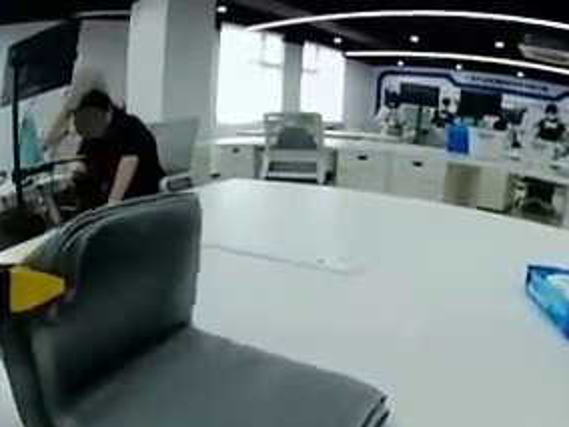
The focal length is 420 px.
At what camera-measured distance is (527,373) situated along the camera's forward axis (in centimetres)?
31.0

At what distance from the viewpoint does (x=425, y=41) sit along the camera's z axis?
587.7cm

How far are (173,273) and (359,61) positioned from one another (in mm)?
6581

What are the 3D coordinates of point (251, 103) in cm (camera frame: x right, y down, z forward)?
(-50.4, -158.7, 591.6)

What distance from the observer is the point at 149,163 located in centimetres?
223.7

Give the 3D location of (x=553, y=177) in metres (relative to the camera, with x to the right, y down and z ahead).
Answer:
(1.744, -0.348, 2.429)

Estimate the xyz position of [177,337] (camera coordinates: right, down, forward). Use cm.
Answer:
(-9.9, 10.6, 36.1)

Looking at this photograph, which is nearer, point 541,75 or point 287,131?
point 287,131

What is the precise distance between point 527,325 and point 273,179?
2771 millimetres

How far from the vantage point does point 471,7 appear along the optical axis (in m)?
4.478

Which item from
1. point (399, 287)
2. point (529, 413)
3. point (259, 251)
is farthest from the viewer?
point (259, 251)

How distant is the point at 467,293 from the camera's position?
0.489 m

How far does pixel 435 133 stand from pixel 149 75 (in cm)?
373.1

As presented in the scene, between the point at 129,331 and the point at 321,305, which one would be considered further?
the point at 321,305

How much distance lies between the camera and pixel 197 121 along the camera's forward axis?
2.523 m

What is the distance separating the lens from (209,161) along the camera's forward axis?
141.14 inches

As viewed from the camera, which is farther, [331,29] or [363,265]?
[331,29]

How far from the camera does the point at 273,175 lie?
3123 millimetres

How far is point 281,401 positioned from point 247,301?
21.0 cm

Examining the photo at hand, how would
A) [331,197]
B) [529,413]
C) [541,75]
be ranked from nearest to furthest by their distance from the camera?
1. [529,413]
2. [331,197]
3. [541,75]

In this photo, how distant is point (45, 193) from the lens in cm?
204.5

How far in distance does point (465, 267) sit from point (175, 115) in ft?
13.464

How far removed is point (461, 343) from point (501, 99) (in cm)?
587.6
